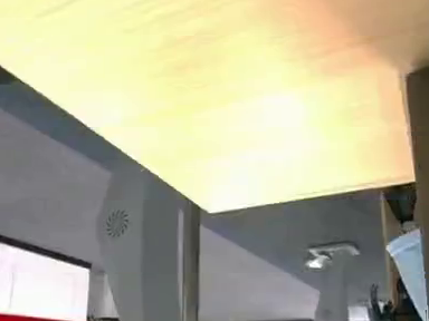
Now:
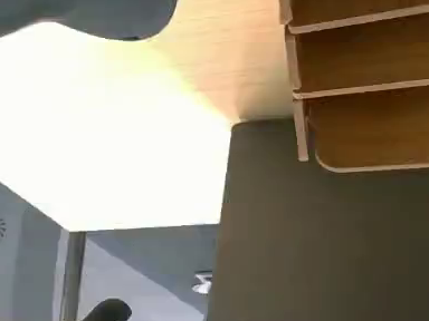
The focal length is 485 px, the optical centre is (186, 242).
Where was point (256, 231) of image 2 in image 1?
out of view
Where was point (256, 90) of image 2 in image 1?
out of view
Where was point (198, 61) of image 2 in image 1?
[372, 8]
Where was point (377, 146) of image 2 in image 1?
out of view
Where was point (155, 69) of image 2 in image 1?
[322, 25]
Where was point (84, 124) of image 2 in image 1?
[237, 98]
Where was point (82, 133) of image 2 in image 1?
[234, 108]
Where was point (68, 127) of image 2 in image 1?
[220, 104]
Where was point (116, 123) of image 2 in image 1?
[271, 92]
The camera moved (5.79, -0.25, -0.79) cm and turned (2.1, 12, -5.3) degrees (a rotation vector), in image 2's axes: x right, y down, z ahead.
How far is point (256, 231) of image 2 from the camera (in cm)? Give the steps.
Match in image 1: out of view, so can't triangulate
Estimated depth ≈ 32.2 cm
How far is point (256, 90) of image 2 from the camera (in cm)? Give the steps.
Match in image 1: out of view, so can't triangulate
Estimated depth ≈ 37.1 cm
